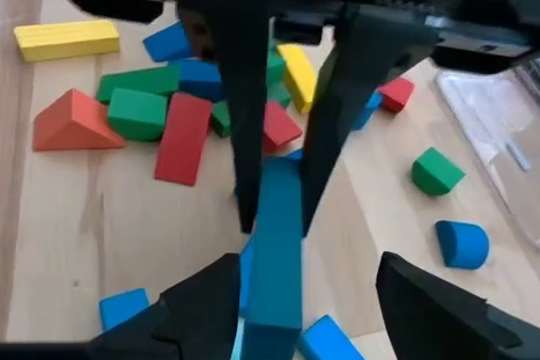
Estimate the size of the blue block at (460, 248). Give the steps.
Actual span: about 3.5 cm
Opposite edges: (459, 267), (463, 222)
Span in the image = sqrt((463 - 459)^2 + (267 - 222)^2) = 45 px
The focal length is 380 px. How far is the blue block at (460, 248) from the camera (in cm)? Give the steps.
Depth = focal length * actual span / span in the image = 380 * 3.5 / 45 = 29.6 cm
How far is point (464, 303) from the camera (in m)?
0.075
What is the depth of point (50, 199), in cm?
23.8
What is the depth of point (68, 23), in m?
0.299
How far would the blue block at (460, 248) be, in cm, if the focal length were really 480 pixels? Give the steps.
Depth = focal length * actual span / span in the image = 480 * 3.5 / 45 = 37.3 cm
